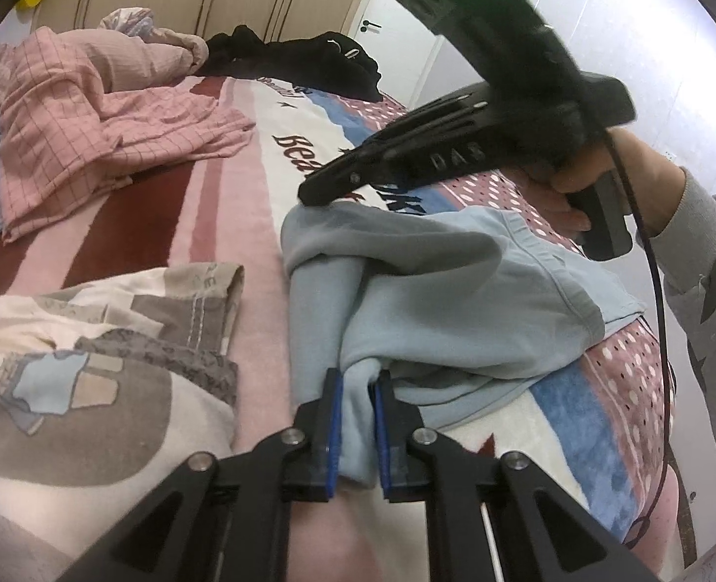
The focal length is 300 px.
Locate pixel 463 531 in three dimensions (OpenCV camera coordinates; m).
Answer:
(0.021, 0.047, 0.043)

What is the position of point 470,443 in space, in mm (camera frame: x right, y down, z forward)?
(58, 78, 134)

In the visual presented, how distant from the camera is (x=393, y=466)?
70 mm

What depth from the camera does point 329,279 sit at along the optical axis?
14.7cm

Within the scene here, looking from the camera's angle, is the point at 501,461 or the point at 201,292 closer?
the point at 501,461

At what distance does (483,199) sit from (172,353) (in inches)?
17.07

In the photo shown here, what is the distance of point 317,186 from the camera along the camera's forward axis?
0.160 m

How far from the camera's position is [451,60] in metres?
1.967

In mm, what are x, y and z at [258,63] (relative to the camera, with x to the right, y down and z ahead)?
(-297, -692, 686)

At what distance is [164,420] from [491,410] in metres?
0.159

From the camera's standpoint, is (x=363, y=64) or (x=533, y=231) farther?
(x=363, y=64)

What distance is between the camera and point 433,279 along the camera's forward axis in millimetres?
154

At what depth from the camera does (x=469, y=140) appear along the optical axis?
9.5cm

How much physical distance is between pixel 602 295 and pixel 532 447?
0.294 metres

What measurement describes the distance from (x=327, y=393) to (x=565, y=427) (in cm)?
17.2

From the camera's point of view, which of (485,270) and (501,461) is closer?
(501,461)

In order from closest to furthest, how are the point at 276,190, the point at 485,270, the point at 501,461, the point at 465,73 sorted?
the point at 501,461
the point at 485,270
the point at 276,190
the point at 465,73

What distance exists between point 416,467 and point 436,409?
0.239 feet

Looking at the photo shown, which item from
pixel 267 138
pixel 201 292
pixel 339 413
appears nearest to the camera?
pixel 339 413

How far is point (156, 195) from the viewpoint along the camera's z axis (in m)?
0.201

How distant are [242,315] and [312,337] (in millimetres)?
44

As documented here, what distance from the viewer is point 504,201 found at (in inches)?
17.23

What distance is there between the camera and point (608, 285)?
1.141ft
